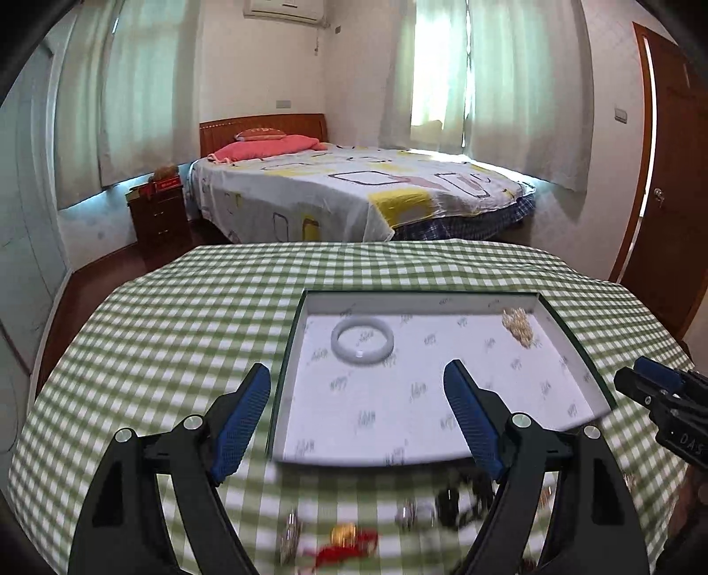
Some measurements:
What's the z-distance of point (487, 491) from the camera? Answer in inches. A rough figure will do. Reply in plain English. Point (487, 491) appears at a camera distance of 6in.
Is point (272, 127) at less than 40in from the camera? No
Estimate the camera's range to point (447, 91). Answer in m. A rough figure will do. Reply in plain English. Looking through the camera, point (447, 91) is about 1.40m away.
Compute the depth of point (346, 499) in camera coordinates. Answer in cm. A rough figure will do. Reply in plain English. The z-distance from the camera to point (346, 499) is 16cm.
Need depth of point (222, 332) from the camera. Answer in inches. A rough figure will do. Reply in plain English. Measured from the camera, point (222, 332) is 12in away.
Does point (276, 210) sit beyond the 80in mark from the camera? No
